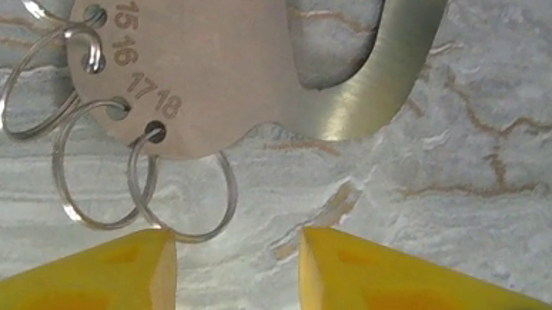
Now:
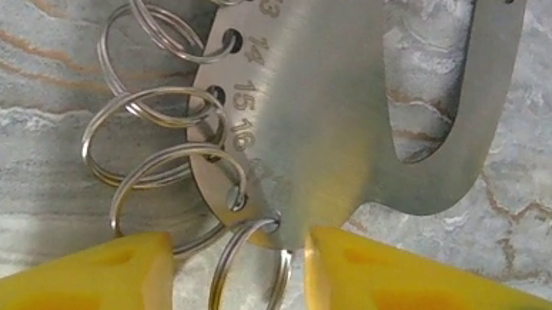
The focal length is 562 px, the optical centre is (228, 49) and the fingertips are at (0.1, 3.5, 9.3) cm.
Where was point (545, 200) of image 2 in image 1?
[535, 115]
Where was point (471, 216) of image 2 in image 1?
[452, 135]
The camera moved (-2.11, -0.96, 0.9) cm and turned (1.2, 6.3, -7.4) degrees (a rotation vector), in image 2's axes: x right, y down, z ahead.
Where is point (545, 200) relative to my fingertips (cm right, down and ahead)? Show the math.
In image 1: (535, 115)
Lens distortion: small
With the camera's turn undone = (535, 115) rotated by (-1.2, -6.3, 7.4) degrees = (449, 157)
Shift in x = 449 − 545 = -96 px
Pixels from centre = 449 − 228 = 221 px
Depth = (focal length × move right − pixels from centre × move ahead) / shift = (562 × (-2.11) − 221 × 0.9) / (-96) = (-1185.82 − 198.9) / (-96) = -1384.72 / (-96) = 14.4 cm
Right of the camera = (x − centre x) × depth / focal length = (545 − 228) × 14.4 / 562 = 8.1 cm
Down from the camera = (y − centre y) × depth / focal length = (200 − 49) × 14.4 / 562 = 3.9 cm
Offset = (right, down, depth) − fingertips = (8.1, 3.9, 14.4) − (0.1, 3.5, 9.3) = (8.0, 0.4, 5.1) cm
If I closed now, would that point be between the fingertips? no
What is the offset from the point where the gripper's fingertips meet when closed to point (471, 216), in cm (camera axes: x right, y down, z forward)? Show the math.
In image 1: (452, 135)
Lens distortion: small
With the camera's turn undone = (452, 135) rotated by (-1.2, -6.3, 7.4) degrees = (371, 167)
Shift in x = 371 − 471 = -100 px
Pixels from centre = 371 − 228 = 143 px
Depth = (focal length × move right − pixels from centre × move ahead) / shift = (562 × (-2.11) − 143 × 0.9) / (-100) = (-1185.82 − 128.7) / (-100) = -1314.52 / (-100) = 13.1 cm
Right of the camera = (x − centre x) × depth / focal length = (471 − 228) × 13.1 / 562 = 5.7 cm
Down from the camera = (y − centre y) × depth / focal length = (216 − 49) × 13.1 / 562 = 3.9 cm
Offset = (right, down, depth) − fingertips = (5.7, 3.9, 13.1) − (0.1, 3.5, 9.3) = (5.6, 0.4, 3.8) cm
If I closed now, would that point be between the fingertips? no
